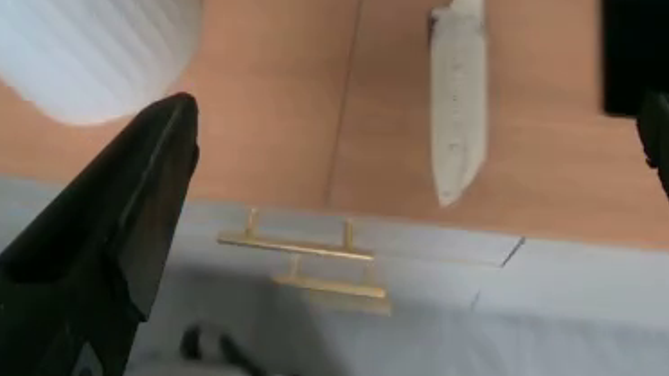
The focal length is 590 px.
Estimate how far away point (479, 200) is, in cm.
42.0
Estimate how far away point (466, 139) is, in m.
0.427
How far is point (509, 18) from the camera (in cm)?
47.7
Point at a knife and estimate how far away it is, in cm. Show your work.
Location: (459, 107)
Endpoints: (430, 50), (486, 50)
Span in the image = 486 − 430 = 56 px
Actual span ≈ 4.3 cm
Depth = focal length × actual span ÷ span in the image = 590 × 4.3 ÷ 56 = 45.3 cm
